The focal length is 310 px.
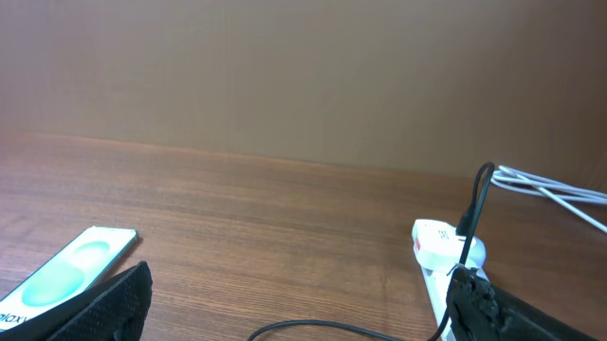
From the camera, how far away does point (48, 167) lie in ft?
1.797

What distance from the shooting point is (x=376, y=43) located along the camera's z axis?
53.4 cm

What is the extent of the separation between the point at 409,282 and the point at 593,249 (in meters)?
0.299

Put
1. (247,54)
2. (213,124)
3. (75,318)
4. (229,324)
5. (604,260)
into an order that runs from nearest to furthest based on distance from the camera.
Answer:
(75,318) < (229,324) < (604,260) < (247,54) < (213,124)

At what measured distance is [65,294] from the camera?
29.6 centimetres

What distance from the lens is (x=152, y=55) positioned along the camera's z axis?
0.591 meters

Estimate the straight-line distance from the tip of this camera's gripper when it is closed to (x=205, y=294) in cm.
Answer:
26.2

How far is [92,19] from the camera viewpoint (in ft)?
1.884

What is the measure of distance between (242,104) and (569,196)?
0.634 meters

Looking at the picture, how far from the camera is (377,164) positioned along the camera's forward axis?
63.2 cm

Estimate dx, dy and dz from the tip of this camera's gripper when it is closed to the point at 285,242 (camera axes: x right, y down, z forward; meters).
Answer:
(-0.019, 0.061, 0.306)

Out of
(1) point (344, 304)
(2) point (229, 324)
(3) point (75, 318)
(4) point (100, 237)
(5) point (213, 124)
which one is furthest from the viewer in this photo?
(5) point (213, 124)

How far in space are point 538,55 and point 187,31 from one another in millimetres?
613

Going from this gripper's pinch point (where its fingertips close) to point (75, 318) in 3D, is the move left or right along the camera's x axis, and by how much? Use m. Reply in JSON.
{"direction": "left", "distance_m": 0.047}

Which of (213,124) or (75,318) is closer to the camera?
(75,318)

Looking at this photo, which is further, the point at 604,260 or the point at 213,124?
the point at 213,124

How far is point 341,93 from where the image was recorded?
1.898ft

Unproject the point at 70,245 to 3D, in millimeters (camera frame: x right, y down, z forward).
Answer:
(-270, 90, 358)

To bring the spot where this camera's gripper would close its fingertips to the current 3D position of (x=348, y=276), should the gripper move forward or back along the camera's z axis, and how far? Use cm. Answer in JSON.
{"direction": "forward", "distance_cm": 26.0}

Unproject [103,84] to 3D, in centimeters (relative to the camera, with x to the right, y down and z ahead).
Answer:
(-40.5, -17.5, 62.9)

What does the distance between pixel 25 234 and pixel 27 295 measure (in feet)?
0.423

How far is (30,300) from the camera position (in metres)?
0.287

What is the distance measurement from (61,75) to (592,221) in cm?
100.9

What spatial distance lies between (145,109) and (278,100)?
0.284 metres

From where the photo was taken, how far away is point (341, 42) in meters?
0.540

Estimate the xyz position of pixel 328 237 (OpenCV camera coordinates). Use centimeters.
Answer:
(3.8, 9.2, 41.7)

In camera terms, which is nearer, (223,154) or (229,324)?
(229,324)
